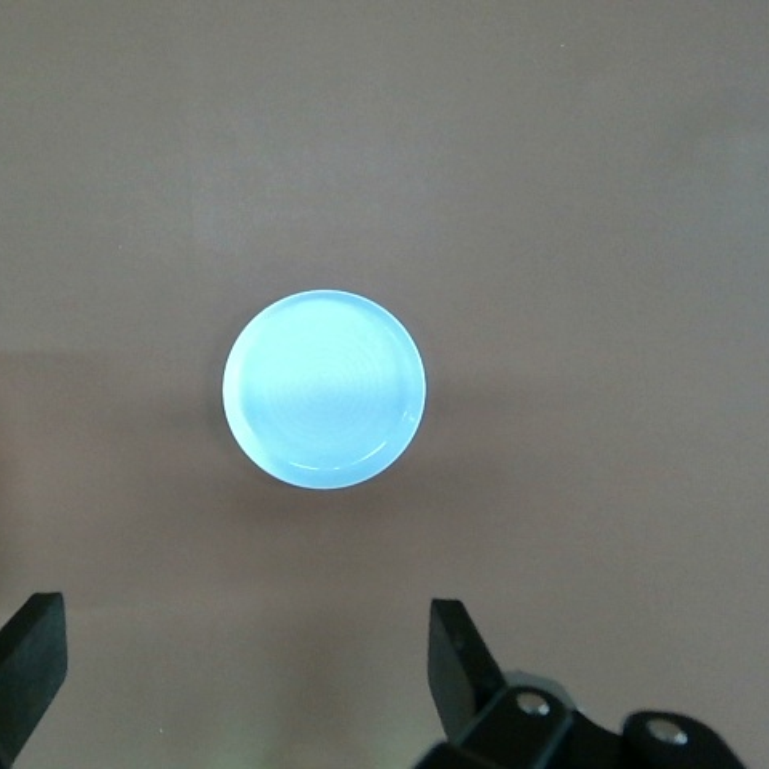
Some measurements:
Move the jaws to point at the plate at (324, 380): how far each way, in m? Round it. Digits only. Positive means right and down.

(0.04, -0.02)

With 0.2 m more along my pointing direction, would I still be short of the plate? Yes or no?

yes

